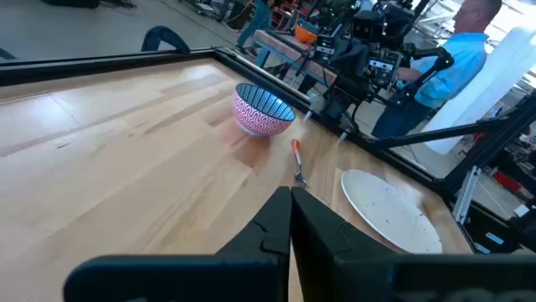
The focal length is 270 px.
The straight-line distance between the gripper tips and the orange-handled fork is 13 inches.
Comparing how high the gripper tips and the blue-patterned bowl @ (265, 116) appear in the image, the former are lower.
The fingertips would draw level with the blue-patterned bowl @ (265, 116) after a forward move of 13 inches.
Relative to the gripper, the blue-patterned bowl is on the left.
